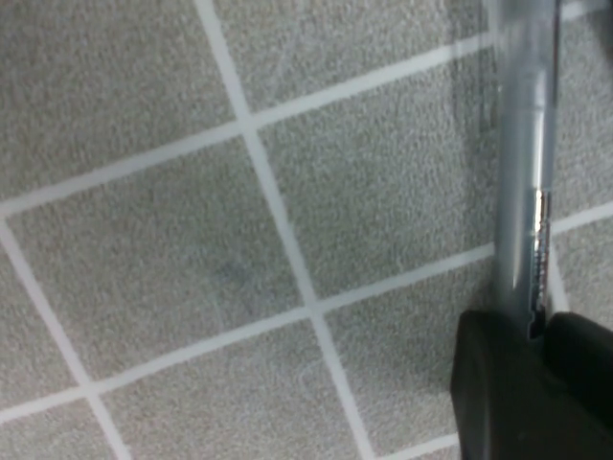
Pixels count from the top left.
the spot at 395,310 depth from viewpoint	116 millimeters.
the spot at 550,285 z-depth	117 millimeters.
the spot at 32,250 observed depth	108 millimeters.
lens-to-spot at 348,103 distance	105 millimeters.
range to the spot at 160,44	100 millimeters.
